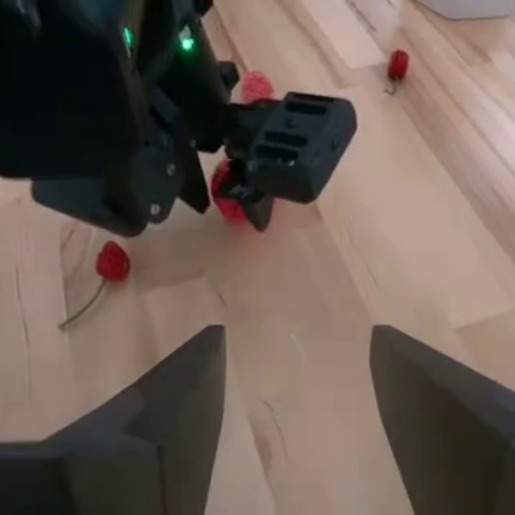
In the pointing direction, the distance still to close between the jaws and the stem at (72, 319) is 16.9 cm.
Aligning the TCP with the stem at (72, 319) requires a shift to the left.
